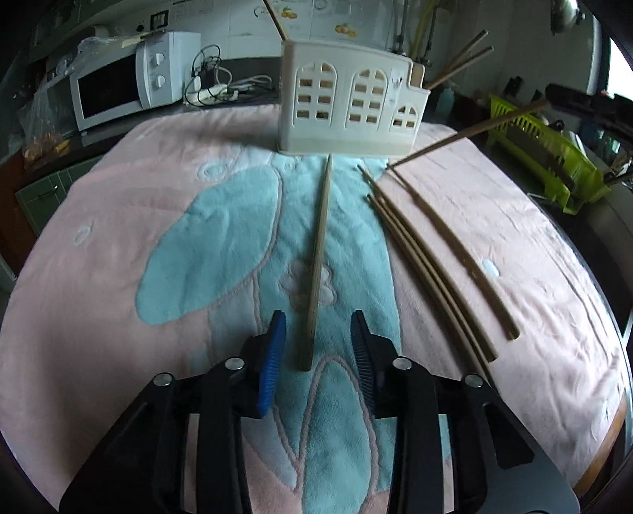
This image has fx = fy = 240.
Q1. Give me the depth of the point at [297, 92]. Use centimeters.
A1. about 22.3 cm

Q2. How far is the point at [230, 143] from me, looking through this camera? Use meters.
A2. about 0.293 m

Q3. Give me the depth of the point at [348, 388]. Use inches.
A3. about 4.5 in

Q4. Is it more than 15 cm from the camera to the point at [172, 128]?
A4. yes

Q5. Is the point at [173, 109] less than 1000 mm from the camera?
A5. yes

